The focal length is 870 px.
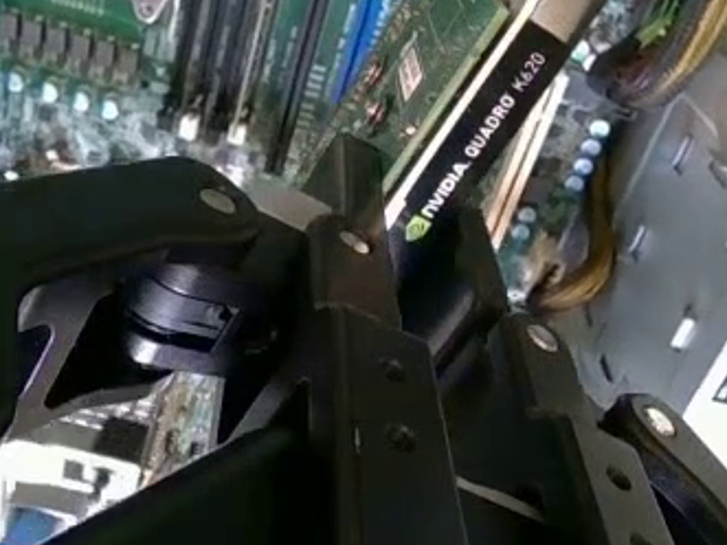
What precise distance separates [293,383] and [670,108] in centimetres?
27.8

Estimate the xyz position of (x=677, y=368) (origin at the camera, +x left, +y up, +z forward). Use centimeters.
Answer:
(-10.1, -3.1, 28.0)

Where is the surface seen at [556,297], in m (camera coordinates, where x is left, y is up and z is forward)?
(-0.075, -0.010, 0.337)

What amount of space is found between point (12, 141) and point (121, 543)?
0.36 m

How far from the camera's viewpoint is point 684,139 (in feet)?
1.04

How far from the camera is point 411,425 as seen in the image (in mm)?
85

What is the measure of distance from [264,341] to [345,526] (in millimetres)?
51

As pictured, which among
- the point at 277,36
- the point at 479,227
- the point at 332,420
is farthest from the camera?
the point at 277,36

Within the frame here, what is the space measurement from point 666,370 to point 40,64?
0.28 meters

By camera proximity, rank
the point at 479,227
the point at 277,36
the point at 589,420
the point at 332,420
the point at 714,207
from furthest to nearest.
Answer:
the point at 277,36
the point at 714,207
the point at 479,227
the point at 589,420
the point at 332,420

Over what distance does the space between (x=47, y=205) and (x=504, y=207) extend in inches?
11.80

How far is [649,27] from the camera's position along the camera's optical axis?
32.0cm

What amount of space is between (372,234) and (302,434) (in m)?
0.04

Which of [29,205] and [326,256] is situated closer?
[29,205]

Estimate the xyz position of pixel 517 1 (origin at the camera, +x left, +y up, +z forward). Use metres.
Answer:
(-0.023, 0.040, 0.126)

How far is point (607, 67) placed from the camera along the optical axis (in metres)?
0.30

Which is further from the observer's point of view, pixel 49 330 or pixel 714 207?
pixel 714 207

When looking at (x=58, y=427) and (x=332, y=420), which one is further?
(x=58, y=427)

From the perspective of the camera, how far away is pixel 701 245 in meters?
0.29

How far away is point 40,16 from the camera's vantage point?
1.171 feet

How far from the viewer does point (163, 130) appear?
38.0 centimetres

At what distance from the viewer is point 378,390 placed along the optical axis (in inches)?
3.47

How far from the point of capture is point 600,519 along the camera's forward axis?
84 millimetres
